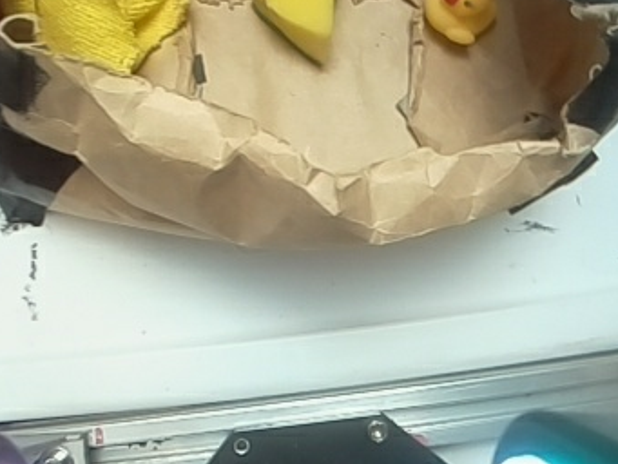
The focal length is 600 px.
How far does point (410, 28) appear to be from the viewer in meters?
0.290

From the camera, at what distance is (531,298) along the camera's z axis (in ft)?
0.938

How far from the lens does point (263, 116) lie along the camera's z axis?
0.920 feet

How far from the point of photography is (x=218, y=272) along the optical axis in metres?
0.273

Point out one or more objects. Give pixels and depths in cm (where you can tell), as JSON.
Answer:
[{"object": "white lid", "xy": [243, 323], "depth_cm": 27.2}, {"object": "paper bowl", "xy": [296, 176]}, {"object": "rubber duck", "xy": [459, 4], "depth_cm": 27.1}]

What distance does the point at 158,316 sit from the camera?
269 mm

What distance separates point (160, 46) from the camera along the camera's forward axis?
0.900 feet

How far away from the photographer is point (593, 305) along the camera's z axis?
0.288 meters

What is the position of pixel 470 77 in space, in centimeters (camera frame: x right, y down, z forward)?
(7.6, -7.3, 29.0)

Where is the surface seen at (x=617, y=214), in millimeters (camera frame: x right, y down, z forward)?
(147, -8, 294)

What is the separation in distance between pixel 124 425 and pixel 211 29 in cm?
18.9

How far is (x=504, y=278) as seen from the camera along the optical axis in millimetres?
285

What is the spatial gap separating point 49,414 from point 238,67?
18.3 cm

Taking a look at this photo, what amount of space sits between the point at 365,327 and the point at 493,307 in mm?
61

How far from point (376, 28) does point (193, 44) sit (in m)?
0.087
